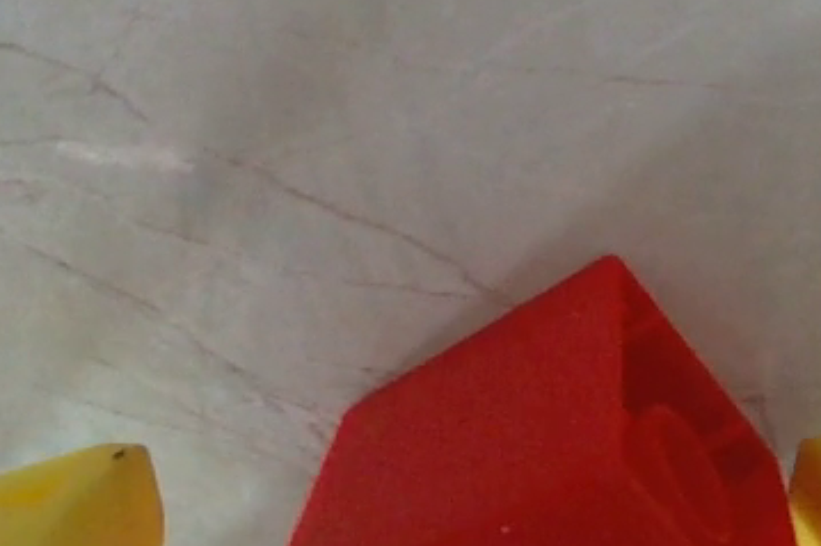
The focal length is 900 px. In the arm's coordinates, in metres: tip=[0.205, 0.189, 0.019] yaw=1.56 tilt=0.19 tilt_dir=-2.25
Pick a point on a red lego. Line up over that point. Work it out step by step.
Red lego: at (536, 512)
Spot straight below the gripper: (470, 487)
Gap right in the image: about 0.008 m
Gap up in the image: about 0.015 m (measured parallel to the ground, though from here the point appears below the landing spot)
Image right, in the arm's axes = (cos(yaw), sin(yaw)) = (cos(1.56), sin(1.56)) = (0.011, 1.000)
Image up, in the arm's axes = (-sin(yaw), cos(yaw)) = (-1.000, 0.011)
Move = gap right * image right + gap up * image up = 0.008 * (0.011, 1.000) + 0.015 * (-1.000, 0.011) = (-0.015, 0.008) m
Goal = tip + move = (0.205, 0.189) + (-0.015, 0.008) = (0.190, 0.197) m
Distance to move = sqrt((-0.015)^2 + 0.008^2) = 0.017 m
Lined up before moving (within 0.02 m)? 0.017 < 0.02, so yes
